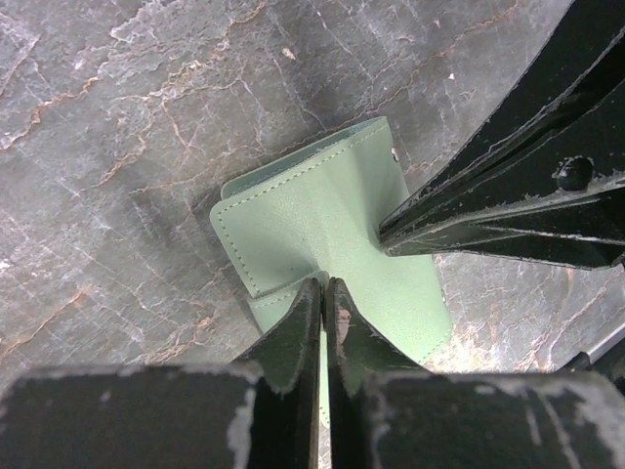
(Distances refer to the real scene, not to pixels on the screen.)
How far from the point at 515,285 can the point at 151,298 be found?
0.188 meters

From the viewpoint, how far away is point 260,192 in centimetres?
14.2

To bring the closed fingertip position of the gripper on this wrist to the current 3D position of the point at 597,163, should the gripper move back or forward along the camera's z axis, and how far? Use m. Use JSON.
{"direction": "back", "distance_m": 0.058}

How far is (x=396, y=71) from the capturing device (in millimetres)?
181

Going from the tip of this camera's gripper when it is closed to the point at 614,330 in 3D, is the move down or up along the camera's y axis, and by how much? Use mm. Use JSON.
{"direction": "down", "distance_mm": 47}

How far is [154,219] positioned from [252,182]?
0.038m

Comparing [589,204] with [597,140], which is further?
[589,204]

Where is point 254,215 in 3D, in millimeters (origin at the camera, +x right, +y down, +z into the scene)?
(-19, -6, 143)

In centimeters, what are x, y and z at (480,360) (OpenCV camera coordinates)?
(9.4, 7.0, 23.1)

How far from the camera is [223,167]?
16.0cm

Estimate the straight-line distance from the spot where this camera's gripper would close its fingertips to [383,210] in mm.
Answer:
39

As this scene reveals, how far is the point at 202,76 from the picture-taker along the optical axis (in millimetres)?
152

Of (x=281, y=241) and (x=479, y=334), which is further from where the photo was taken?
(x=479, y=334)

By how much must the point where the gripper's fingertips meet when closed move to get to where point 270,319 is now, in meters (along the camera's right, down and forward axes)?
(-0.020, 0.012, 0.005)

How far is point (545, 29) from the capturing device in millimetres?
210

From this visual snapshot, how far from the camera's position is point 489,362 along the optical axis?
9.19 inches

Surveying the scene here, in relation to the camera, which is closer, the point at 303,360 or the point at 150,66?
the point at 303,360

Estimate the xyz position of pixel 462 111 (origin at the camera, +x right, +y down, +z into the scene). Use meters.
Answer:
(0.071, -0.058, 0.198)

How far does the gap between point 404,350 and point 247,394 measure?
0.155m

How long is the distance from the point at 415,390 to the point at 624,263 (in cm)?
14.3

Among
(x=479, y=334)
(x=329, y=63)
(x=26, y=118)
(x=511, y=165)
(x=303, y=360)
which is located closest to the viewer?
(x=303, y=360)

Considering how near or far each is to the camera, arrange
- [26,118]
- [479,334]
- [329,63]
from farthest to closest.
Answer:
[479,334] → [329,63] → [26,118]

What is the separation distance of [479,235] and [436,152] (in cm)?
6.2

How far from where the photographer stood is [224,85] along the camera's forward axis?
15.5 centimetres

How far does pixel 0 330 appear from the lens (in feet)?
0.462

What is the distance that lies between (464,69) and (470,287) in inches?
4.27

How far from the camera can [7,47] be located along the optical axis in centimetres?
12.9
